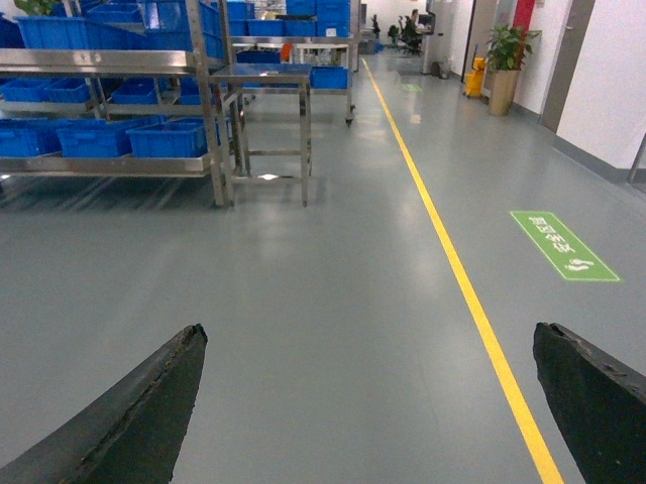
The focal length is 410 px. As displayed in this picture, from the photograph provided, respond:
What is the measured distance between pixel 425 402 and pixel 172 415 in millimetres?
1338

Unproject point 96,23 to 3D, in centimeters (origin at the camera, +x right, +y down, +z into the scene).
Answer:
(-118.8, -116.2, 205.7)

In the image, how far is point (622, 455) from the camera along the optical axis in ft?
0.246

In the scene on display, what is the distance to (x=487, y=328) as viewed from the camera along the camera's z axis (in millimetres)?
1604

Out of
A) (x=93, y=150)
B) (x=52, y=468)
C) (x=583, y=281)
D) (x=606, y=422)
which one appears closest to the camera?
(x=52, y=468)

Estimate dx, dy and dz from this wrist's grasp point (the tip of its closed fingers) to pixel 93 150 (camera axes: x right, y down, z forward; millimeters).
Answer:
(-1353, -594, 2196)

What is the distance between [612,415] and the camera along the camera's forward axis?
77mm

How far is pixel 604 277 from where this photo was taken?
193.3cm

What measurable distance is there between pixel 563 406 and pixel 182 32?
9.113ft

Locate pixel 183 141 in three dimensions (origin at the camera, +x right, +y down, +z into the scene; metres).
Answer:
(-0.805, -0.601, 2.224)

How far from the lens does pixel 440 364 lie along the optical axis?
4.705 ft

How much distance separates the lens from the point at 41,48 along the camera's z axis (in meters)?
1.971

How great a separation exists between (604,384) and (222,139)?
2482 mm

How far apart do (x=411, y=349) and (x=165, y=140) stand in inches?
67.23

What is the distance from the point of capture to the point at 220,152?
2.405 metres

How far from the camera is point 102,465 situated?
0.060 meters

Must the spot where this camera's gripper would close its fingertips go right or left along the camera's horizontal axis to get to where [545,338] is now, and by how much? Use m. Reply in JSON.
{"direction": "right", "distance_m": 0.042}

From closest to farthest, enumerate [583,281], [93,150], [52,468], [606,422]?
[52,468]
[606,422]
[583,281]
[93,150]

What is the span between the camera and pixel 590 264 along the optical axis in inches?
80.05

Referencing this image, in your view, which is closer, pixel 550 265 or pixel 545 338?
pixel 545 338

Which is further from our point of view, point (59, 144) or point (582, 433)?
point (59, 144)

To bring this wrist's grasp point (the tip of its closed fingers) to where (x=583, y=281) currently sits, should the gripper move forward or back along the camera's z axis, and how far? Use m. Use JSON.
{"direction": "forward", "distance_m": 1.793}

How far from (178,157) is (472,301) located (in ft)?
5.651

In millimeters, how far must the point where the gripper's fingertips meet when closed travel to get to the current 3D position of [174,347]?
45

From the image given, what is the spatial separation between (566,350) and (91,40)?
8.384ft

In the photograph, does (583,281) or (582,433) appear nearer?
(582,433)

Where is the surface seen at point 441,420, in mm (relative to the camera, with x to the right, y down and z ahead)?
(342, 522, 1234)
